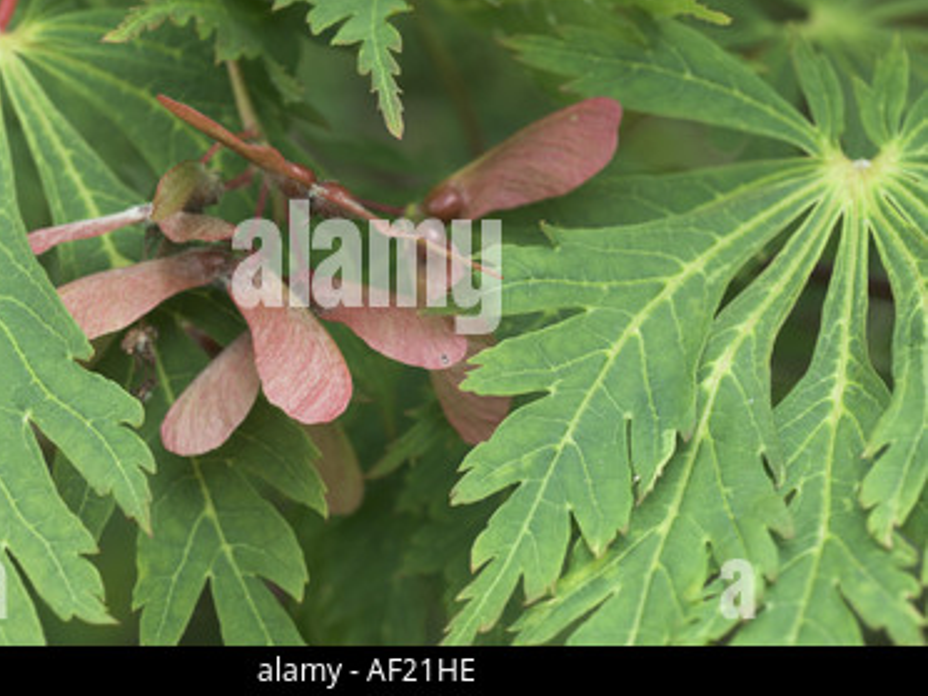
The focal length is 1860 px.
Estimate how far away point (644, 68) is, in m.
0.23
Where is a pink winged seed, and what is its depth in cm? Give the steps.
Position in the image: (532, 163)
Edges: (430, 213), (619, 120)
Size in the image = sqrt((619 - 430)**2 + (213 - 120)**2) = 211 px
True size ~ 2.5 cm
Depth = focal length * true size / size in the image = 1860 * 2.5 / 211 = 22.0 cm
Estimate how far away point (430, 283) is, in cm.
20.7
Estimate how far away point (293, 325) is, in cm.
20.0
